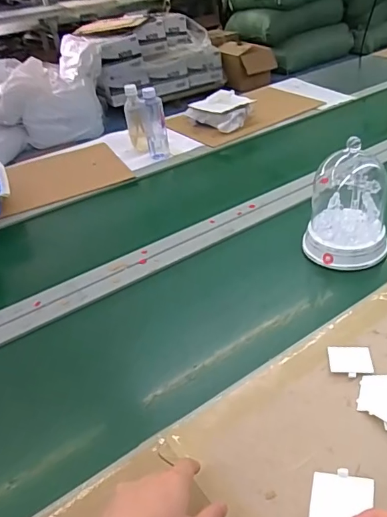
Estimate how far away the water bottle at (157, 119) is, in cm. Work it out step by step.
Edge pixels: (150, 87), (160, 159)
True size ≈ 19.9 cm
Size in the image = √((160 − 150)² + (159 − 87)²) = 73 px
Focal length ≈ 440 px
Distance from the camera = focal length × true size ÷ size in the image = 440 × 19.9 ÷ 73 = 119.9 cm
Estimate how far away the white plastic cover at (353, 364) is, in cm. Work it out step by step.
Edge pixels: (328, 362), (372, 362)
True size ≈ 6.1 cm
Size in the image = 372 − 328 = 44 px
Distance from the camera = focal length × true size ÷ size in the image = 440 × 6.1 ÷ 44 = 61.0 cm
